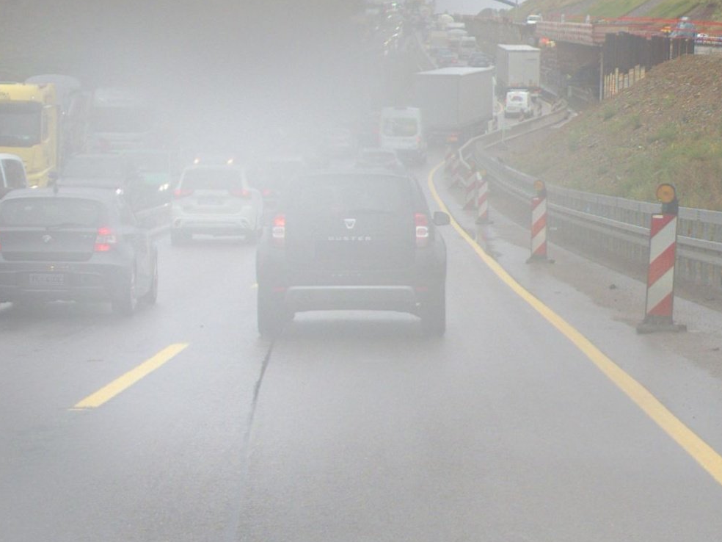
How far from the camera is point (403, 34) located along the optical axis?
23.0m

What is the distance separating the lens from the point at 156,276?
2655 centimetres

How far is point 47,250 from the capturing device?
2623 centimetres

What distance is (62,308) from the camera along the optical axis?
26.3 meters

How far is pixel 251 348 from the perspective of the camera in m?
22.9

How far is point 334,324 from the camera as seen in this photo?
23108 millimetres

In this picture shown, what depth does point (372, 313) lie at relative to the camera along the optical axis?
76.2 ft

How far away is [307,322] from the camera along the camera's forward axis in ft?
75.6

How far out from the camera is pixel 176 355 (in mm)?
21151
